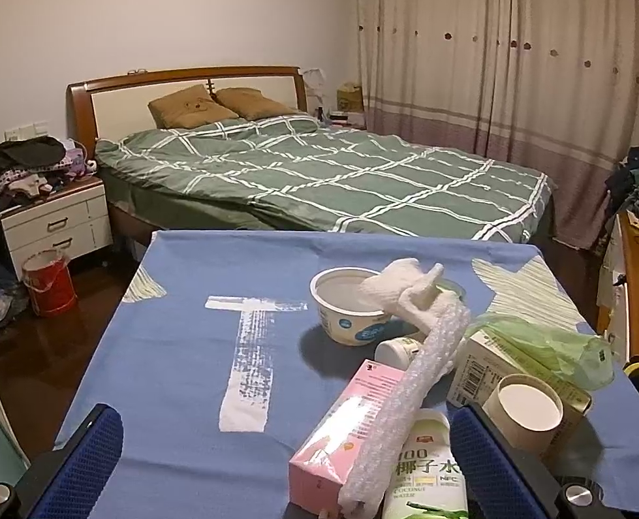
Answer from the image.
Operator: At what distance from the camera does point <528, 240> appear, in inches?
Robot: 54.4 inches
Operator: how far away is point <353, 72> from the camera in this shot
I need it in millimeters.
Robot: 3577 millimeters
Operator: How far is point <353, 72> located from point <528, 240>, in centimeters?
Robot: 282.2 centimeters
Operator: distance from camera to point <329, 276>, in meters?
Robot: 0.440 meters
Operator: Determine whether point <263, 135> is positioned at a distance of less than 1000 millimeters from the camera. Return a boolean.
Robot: false
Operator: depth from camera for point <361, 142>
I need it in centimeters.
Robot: 232.3 centimeters
